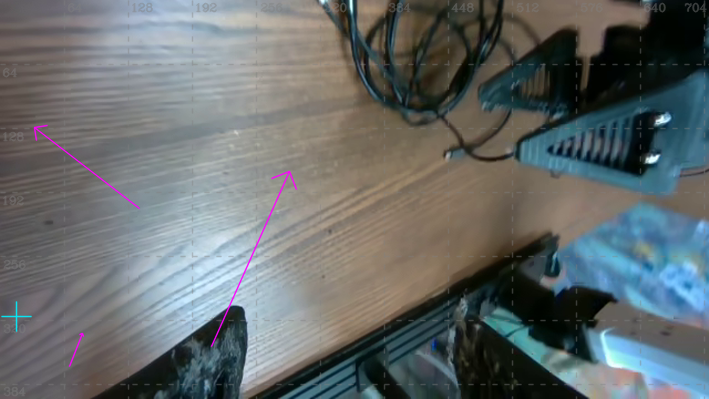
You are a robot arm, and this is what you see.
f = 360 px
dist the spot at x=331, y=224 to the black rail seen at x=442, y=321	254 millimeters.
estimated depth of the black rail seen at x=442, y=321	508 millimeters.
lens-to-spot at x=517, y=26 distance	405 millimeters.
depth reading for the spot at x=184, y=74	246 millimeters.
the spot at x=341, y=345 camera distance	437 millimeters.
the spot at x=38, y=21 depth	199 millimeters.
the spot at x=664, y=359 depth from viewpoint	346 millimeters.
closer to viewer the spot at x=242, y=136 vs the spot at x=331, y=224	The spot at x=242, y=136.
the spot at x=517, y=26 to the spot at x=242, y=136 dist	334 millimeters.
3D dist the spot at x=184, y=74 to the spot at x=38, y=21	77 millimeters.
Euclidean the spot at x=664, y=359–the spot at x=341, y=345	330 millimeters.
